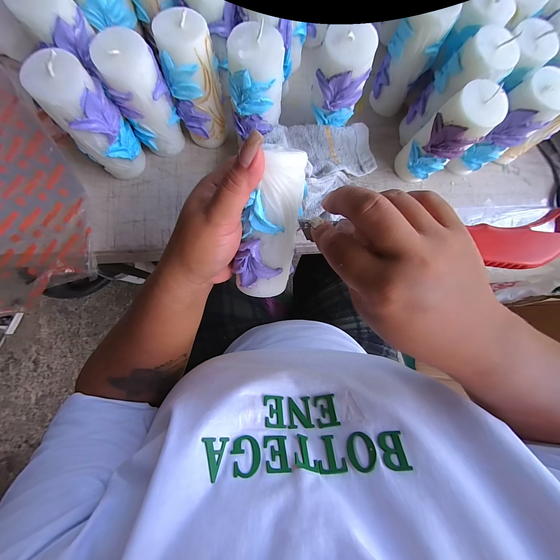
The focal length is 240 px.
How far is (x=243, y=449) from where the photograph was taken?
16.0 cm

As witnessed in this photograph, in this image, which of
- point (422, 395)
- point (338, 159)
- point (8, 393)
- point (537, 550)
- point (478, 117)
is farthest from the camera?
point (8, 393)

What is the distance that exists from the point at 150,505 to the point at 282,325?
271 mm

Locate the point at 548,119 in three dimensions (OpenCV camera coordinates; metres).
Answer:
(0.259, -0.155, 0.233)

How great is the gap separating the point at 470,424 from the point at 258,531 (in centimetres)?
15.5

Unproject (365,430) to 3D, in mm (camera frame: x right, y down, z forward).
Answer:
(61, 107, 172)

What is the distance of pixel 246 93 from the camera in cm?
22.2

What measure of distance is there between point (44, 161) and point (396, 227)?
38.4 centimetres

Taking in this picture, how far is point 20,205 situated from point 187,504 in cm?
35.7

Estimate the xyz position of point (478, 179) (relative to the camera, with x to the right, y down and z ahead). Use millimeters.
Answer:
(270, -137, 328)

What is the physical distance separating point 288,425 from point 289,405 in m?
0.015

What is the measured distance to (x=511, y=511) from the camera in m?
0.134

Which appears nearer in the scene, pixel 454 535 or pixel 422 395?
pixel 454 535

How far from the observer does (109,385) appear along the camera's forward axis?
22.8cm

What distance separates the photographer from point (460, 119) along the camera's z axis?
220 mm

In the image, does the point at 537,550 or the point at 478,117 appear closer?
the point at 537,550

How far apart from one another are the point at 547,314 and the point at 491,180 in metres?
0.503

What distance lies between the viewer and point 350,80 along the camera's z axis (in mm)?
224

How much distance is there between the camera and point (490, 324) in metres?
0.138

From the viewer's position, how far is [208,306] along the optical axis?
1.383ft

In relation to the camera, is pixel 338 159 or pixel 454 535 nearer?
pixel 454 535

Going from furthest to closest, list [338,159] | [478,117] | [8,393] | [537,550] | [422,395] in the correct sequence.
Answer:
[8,393] > [338,159] > [478,117] > [422,395] > [537,550]

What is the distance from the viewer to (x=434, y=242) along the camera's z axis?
0.125 m
